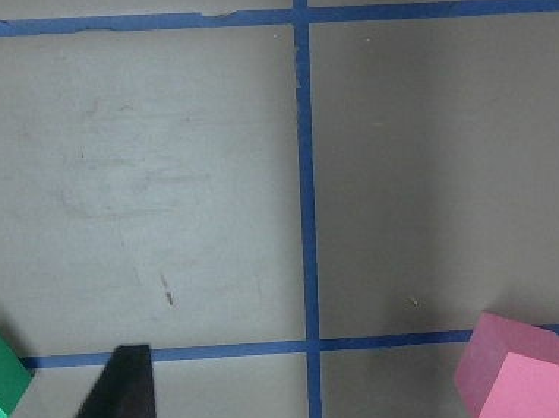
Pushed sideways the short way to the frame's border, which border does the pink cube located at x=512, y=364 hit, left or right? right
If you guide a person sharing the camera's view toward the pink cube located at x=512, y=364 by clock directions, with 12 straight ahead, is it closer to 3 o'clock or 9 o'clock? 3 o'clock
